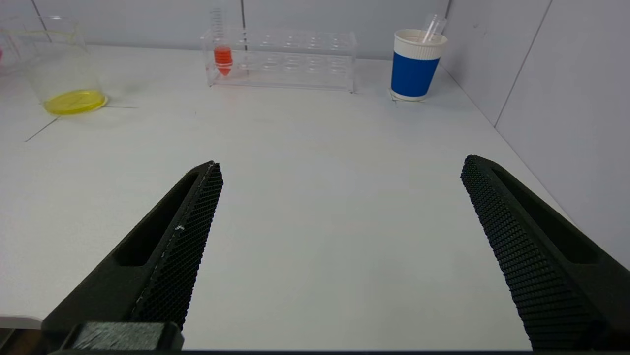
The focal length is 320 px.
### What depth would a depth sensor at the camera report for the blue paper cup at (416, 55) in inches?
approximately 17.9 inches

### Estimate the actual length of the blue paper cup at (416, 55). (Unit: inches)
approximately 4.4 inches

### Determine the physical width of the blue paper cup at (416, 55). (Unit: inches)
approximately 2.5 inches

